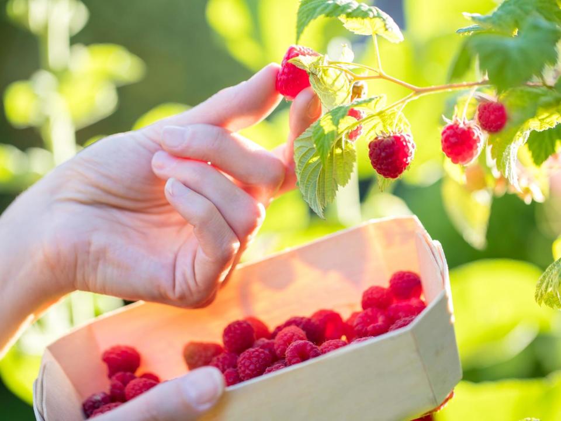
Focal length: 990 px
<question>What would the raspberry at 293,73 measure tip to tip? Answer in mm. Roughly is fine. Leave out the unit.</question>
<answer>21</answer>
